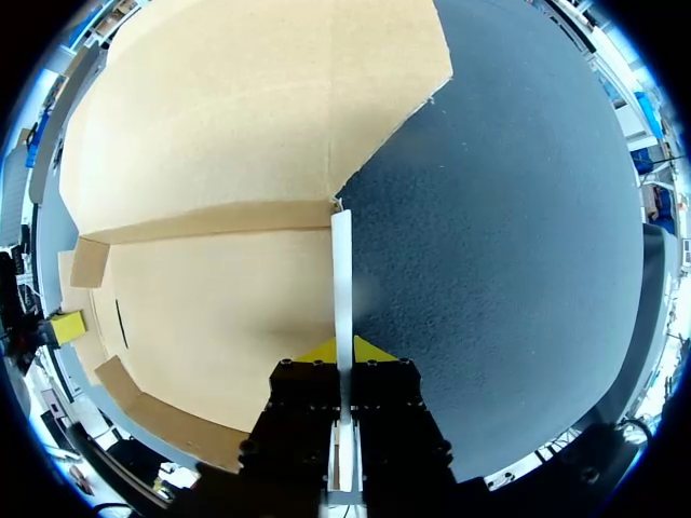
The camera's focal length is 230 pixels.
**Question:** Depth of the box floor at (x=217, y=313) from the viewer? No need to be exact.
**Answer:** 108 millimetres.

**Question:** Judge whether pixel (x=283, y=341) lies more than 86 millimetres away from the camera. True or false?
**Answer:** true

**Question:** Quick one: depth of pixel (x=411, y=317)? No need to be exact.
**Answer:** I'd estimate 109 millimetres.

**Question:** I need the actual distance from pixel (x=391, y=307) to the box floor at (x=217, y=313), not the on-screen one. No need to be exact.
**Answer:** Approximately 93 millimetres.

